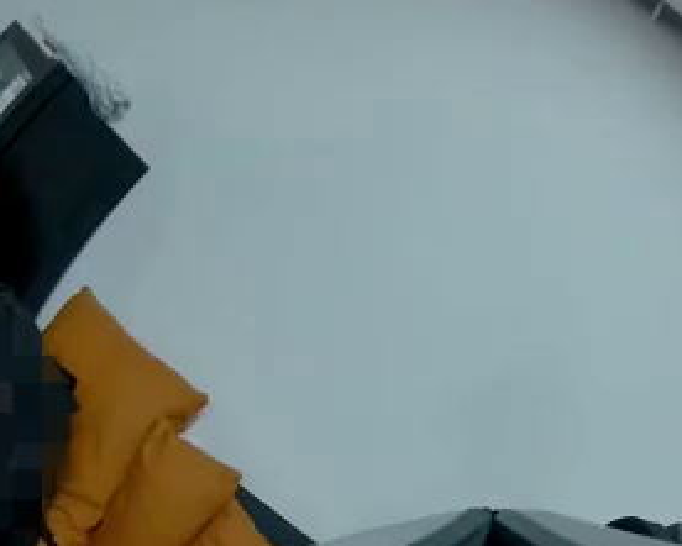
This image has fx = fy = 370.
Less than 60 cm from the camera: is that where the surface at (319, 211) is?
No
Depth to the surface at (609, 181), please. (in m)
1.047 m
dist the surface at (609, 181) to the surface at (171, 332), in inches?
58.1 in
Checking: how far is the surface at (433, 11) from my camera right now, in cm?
136.9 cm
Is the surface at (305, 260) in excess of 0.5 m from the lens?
Yes
